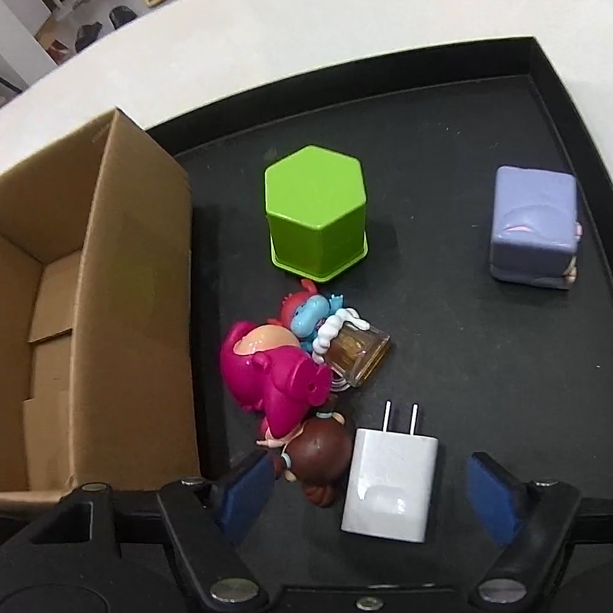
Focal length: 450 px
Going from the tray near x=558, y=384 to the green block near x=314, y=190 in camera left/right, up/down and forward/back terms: 116 mm left, 89 mm up and 5 mm back.
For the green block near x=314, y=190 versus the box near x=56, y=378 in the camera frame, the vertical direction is up.
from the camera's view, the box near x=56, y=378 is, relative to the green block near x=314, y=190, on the left.
